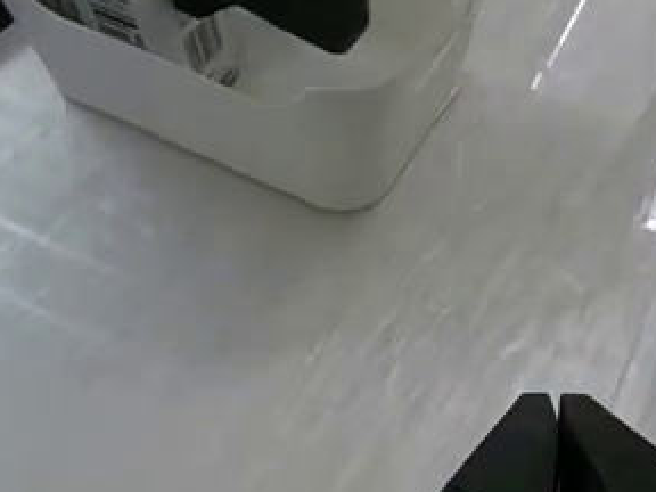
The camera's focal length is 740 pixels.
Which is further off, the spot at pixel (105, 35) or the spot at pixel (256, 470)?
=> the spot at pixel (105, 35)
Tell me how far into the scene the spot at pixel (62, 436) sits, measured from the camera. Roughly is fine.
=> 29 cm
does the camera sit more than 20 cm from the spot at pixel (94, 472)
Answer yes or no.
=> yes
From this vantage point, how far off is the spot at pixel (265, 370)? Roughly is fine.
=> 30 cm
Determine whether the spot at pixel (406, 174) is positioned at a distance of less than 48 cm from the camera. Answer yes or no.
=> yes
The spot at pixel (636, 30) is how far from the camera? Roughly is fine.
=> 41 cm
